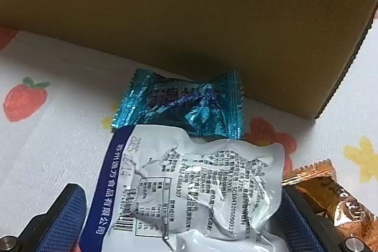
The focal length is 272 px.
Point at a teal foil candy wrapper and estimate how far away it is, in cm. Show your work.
Location: (182, 105)
Endpoints: (120, 102), (243, 105)
Size in the image = √((243 - 120)² + (105 - 102)²) = 123 px
Actual size ≈ 6.4 cm
Depth = focal length × actual size / size in the image = 272 × 6.4 / 123 = 14.2 cm
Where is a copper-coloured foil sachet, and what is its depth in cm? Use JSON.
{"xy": [345, 207], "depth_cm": 9.5}
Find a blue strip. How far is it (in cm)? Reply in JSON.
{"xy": [109, 193], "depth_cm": 11.6}
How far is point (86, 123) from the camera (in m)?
0.14
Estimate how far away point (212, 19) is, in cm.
12.3
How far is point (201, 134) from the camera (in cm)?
13.1
